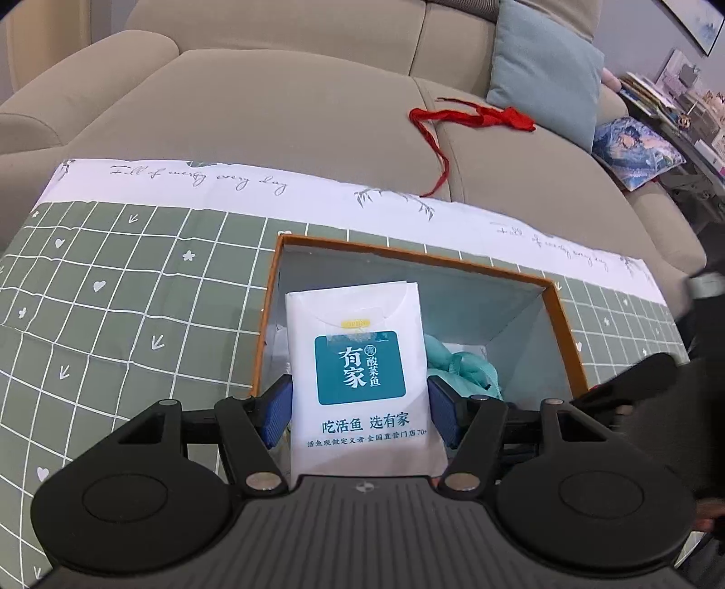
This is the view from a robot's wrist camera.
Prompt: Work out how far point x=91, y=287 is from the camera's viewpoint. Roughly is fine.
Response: 25 centimeters

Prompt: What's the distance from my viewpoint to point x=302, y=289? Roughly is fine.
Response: 24 centimeters

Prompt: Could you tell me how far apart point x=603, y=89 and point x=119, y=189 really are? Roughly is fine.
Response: 149 centimeters

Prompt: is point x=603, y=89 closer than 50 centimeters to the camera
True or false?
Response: False

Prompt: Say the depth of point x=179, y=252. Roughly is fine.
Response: 30 centimeters

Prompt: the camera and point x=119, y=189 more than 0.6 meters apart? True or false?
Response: False

